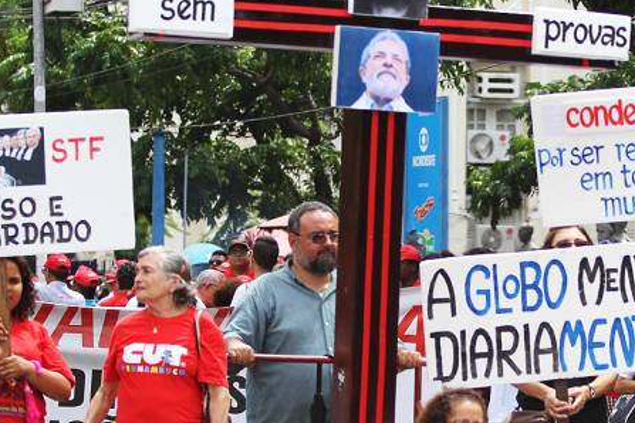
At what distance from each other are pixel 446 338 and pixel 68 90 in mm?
28070

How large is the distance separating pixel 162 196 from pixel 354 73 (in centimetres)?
2795

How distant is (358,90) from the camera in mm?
9477

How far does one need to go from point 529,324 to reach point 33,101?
2827cm

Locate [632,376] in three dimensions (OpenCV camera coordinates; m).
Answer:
(1.72, 0.90, 12.01)

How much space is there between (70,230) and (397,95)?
1.52m

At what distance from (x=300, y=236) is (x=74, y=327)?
540 centimetres

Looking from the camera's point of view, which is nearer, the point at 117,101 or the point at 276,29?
the point at 276,29

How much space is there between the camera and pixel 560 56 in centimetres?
981

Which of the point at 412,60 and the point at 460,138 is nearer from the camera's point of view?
the point at 412,60

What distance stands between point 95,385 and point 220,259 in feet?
23.7

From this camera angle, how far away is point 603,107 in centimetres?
1020

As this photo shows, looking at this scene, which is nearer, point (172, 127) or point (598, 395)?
point (598, 395)

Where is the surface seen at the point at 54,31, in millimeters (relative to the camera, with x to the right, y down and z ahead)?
(-4317, -2952, 36766)

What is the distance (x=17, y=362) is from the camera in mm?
9273

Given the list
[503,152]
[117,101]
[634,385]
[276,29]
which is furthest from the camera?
[503,152]

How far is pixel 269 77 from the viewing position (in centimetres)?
3665

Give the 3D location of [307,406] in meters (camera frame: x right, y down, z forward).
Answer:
(-0.05, 0.89, 10.05)

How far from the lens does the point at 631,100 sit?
33.5 ft

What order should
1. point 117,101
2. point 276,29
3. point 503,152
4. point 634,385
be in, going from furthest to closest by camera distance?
point 503,152 > point 117,101 > point 634,385 > point 276,29

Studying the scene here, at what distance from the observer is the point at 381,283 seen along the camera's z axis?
9531mm

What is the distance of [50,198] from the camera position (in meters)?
9.57

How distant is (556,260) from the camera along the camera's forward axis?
32.0ft
